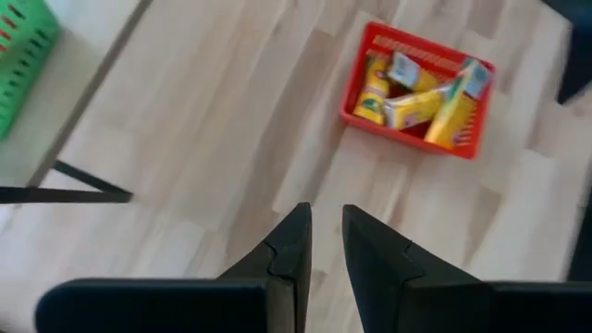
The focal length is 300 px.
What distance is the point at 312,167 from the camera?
1.151ft

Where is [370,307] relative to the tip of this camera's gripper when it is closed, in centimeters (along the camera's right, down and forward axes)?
(0.9, 1.7, -3.2)

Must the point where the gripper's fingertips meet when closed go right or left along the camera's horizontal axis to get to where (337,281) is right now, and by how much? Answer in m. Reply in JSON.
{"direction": "right", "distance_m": 0.034}

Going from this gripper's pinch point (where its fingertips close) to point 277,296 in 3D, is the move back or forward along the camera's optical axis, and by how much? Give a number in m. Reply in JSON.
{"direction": "back", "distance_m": 0.067}

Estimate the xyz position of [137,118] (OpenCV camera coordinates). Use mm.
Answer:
(-182, -56, 337)

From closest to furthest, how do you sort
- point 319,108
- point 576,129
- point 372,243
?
point 372,243
point 319,108
point 576,129

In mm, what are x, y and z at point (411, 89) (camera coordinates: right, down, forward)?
(128, -90, 338)

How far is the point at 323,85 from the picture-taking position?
364 millimetres

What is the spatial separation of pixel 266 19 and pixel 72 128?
0.835ft

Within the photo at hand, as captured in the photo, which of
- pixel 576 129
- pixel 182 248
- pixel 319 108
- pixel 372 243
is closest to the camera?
pixel 372 243

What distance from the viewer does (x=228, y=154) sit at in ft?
1.12

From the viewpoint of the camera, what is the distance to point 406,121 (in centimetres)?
32.2

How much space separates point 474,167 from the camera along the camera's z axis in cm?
37.2

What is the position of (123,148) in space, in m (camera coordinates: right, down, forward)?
(-0.195, -0.023, 0.331)

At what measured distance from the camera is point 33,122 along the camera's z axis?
18.9 centimetres

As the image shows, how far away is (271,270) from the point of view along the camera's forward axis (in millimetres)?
62

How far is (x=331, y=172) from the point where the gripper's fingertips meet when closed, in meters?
0.24

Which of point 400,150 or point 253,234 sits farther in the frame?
point 400,150

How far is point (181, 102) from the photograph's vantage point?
1.128ft

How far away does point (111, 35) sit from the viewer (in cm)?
20.0

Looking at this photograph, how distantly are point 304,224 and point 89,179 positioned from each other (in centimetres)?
33.0

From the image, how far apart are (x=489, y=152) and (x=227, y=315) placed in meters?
0.42

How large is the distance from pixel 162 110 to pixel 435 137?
30.5 centimetres

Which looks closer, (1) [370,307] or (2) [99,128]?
(1) [370,307]

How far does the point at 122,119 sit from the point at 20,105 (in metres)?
0.15

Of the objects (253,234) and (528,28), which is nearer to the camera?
(253,234)

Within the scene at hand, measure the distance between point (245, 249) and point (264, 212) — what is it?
4.5 cm
